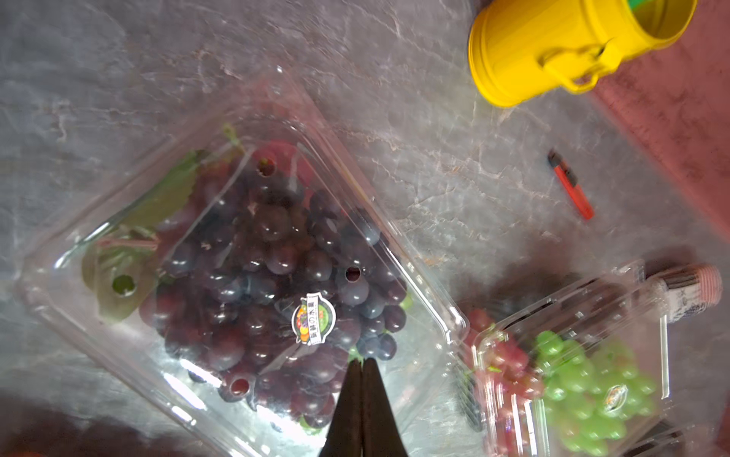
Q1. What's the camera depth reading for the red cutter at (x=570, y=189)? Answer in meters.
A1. 0.300 m

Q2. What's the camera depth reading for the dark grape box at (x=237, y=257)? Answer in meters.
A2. 0.124 m

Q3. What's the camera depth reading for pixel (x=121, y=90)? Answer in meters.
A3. 0.165 m

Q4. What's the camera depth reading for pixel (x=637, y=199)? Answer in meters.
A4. 0.355 m

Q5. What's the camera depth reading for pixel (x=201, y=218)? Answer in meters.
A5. 0.115 m

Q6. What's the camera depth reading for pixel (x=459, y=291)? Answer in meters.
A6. 0.265 m

